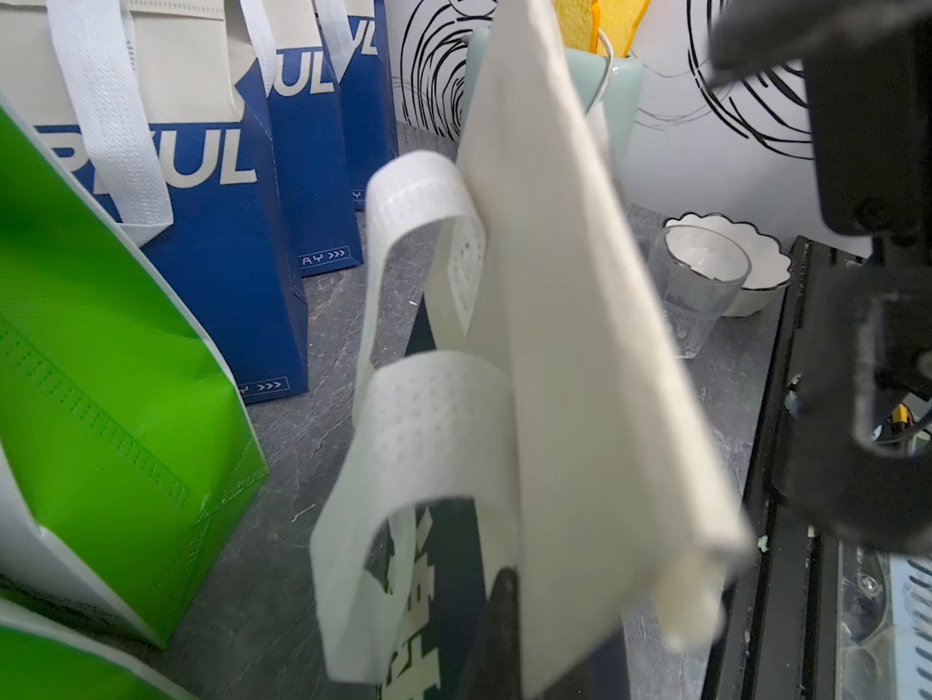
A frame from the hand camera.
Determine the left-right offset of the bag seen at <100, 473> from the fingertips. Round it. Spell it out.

left by seven inches

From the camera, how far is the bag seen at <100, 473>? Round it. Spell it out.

seven inches

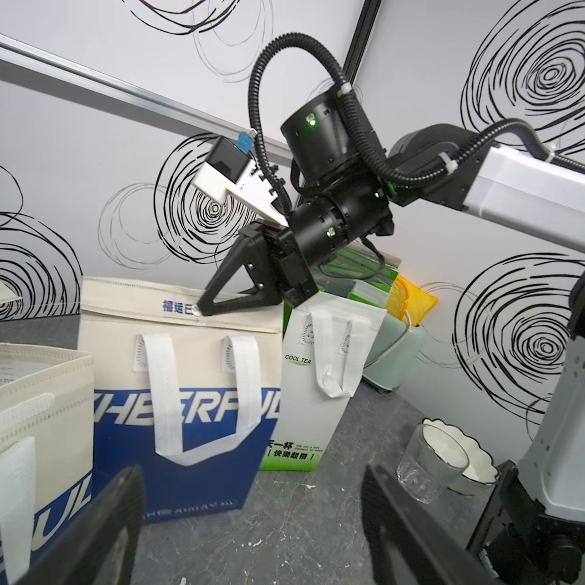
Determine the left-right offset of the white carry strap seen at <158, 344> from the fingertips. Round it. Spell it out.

left by three inches

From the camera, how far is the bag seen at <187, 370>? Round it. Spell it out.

twelve inches

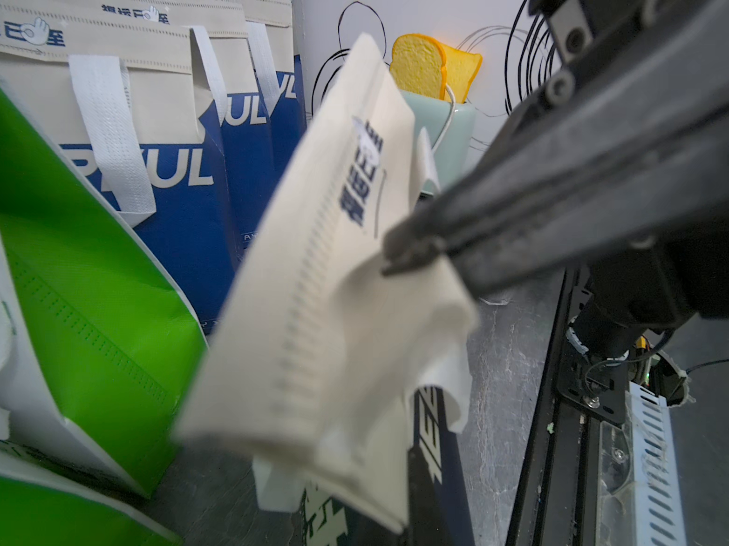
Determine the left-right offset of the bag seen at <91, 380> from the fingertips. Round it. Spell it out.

left by seven inches

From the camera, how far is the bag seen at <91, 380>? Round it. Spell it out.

seven inches

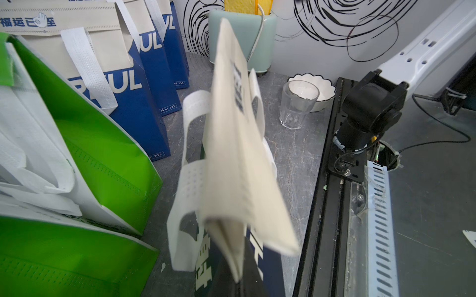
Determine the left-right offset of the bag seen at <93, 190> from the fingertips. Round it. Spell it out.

left by six inches

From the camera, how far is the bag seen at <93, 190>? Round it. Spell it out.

seven inches

